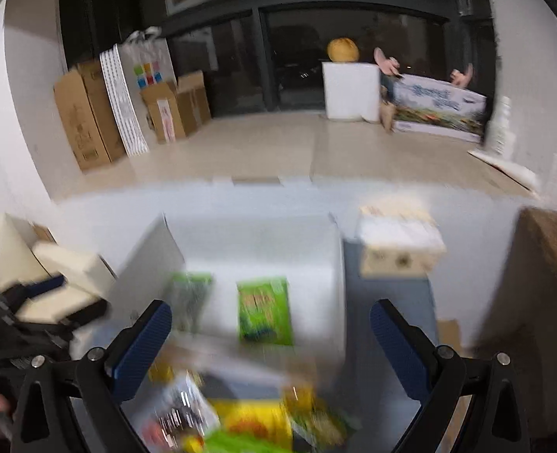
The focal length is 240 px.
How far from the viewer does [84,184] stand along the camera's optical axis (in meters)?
0.578

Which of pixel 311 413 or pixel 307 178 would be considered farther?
pixel 307 178

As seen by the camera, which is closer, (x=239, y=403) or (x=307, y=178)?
(x=239, y=403)

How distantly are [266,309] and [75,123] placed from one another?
2.892ft

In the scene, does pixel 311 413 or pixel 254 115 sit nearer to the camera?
pixel 311 413

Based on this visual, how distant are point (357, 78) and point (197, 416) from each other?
2.560 feet

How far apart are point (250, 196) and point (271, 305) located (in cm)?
19.7

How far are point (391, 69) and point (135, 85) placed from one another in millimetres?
826

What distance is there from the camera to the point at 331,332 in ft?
0.985

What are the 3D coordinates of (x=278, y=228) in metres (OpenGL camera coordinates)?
(0.000, -0.003, -0.351)

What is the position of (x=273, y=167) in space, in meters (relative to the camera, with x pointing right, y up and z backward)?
(-0.010, 0.109, -0.434)

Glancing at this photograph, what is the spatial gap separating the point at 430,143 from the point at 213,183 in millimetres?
524

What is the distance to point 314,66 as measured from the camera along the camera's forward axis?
0.706 m

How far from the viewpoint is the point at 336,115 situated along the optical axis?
639 mm

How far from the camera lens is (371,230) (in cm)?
32.8

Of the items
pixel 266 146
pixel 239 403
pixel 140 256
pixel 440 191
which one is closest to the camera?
pixel 239 403

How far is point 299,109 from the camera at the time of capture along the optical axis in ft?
2.656

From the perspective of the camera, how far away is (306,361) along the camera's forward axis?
0.180 meters

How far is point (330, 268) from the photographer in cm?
38.3

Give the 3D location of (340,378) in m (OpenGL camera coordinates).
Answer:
(0.080, -0.188, -0.249)

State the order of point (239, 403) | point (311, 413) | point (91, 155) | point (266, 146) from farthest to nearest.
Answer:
1. point (91, 155)
2. point (266, 146)
3. point (239, 403)
4. point (311, 413)

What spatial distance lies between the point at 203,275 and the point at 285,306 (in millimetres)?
160

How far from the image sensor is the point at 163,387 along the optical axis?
24.9 cm
